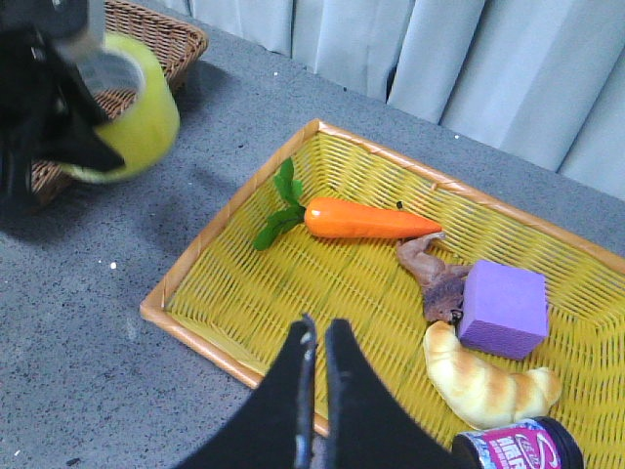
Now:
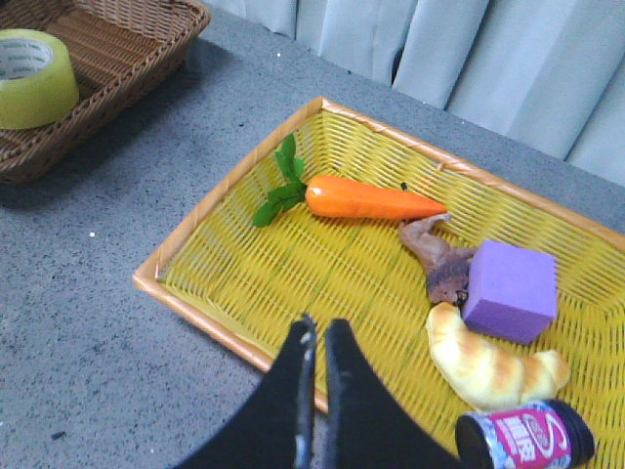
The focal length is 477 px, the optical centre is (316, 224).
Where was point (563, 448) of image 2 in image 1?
[554, 466]
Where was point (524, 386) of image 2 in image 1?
[517, 404]
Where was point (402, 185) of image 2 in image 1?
[398, 203]
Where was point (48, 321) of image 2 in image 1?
[59, 349]
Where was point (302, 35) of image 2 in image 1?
[298, 53]
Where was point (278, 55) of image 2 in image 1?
[275, 74]
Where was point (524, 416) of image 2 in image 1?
[517, 436]
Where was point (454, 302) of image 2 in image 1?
[449, 321]
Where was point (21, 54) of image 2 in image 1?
hidden
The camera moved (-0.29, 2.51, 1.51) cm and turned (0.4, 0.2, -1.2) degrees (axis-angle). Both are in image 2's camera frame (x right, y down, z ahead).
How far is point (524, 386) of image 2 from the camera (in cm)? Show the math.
In image 1: (517, 404)
Lens distortion: small
With the camera's turn undone = (517, 404) rotated by (-0.4, -0.2, 1.2) degrees = (512, 412)
Shift in y = 412 - 386 = 26 px
Pixels from centre = 412 - 224 = 188 px
Depth = (focal length · move down - pixels from centre · move ahead) / shift = (477 · 2.51 - 188 · 1.51) / 26 = (1197.27 - 283.88) / 26 = 913.39 / 26 = 35.1 cm
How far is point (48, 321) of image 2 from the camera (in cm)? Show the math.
In image 1: (59, 349)
Lens distortion: small
With the camera's turn undone = (59, 349) rotated by (-0.4, -0.2, 1.2) degrees = (54, 347)
Shift in y = 347 - 321 = 26 px
Pixels from centre = 347 - 224 = 123 px
Depth = (focal length · move down - pixels from centre · move ahead) / shift = (477 · 2.51 - 123 · 1.51) / 26 = (1197.27 - 185.73) / 26 = 1011.54 / 26 = 38.9 cm
